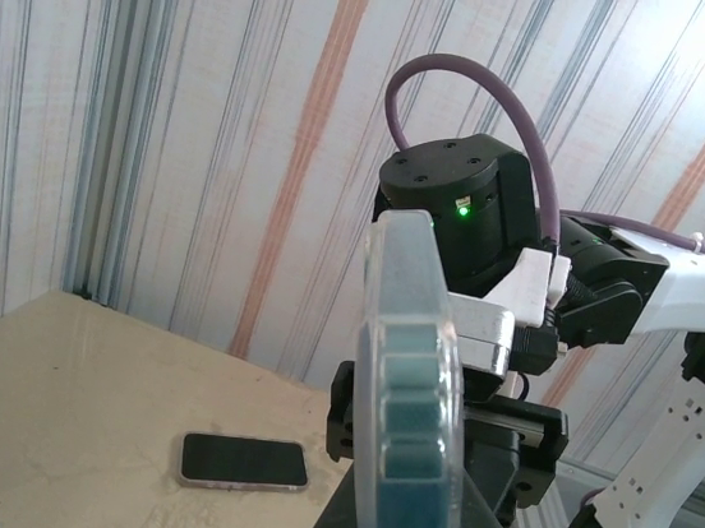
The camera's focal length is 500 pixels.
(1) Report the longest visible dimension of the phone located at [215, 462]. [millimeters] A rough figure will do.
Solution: 145 mm.
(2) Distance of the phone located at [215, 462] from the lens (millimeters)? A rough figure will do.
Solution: 568 mm.
